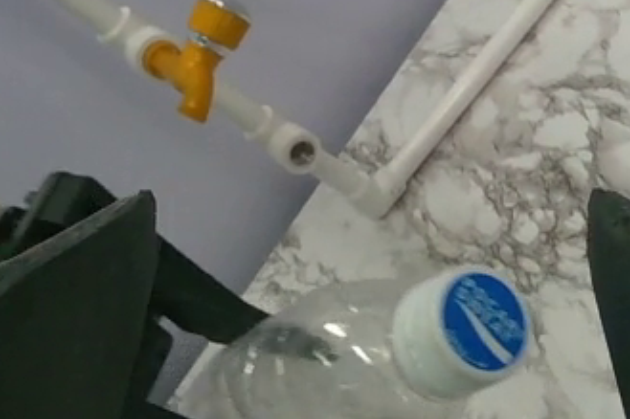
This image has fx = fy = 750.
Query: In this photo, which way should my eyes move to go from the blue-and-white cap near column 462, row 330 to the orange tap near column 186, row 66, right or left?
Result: Left
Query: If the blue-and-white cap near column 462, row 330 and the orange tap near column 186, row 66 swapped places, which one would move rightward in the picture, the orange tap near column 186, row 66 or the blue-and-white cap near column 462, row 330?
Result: The orange tap
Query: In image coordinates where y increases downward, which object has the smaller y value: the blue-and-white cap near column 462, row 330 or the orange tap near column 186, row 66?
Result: The orange tap
